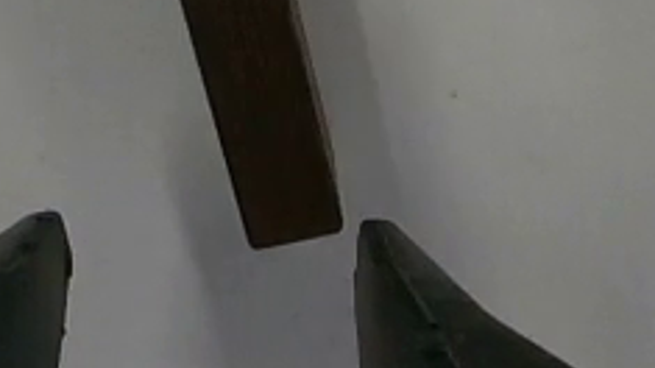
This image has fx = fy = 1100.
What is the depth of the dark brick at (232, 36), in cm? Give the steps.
True span ≈ 1.5 cm
Opposite edges: (194, 46), (300, 21)
Span in pixels = √((300 - 194)² + (46 - 21)²) = 109 px
Distance = focal length · true span / span in pixels = 1100 · 1.5 / 109 = 15.1 cm
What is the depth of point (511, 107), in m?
0.19
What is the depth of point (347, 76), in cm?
18.5
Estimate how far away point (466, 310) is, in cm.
10.9
